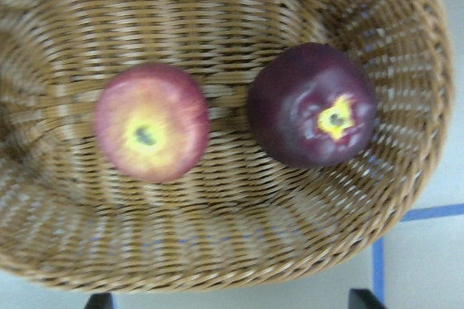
<question>How wide should I open the fingers to get around the red apple at (150, 114)? Give it in millimetres. Digits only.</question>
<answer>67</answer>
<question>Depth reading at the red apple at (150, 114)? Give it in millimetres. Digits only.</question>
<answer>221</answer>
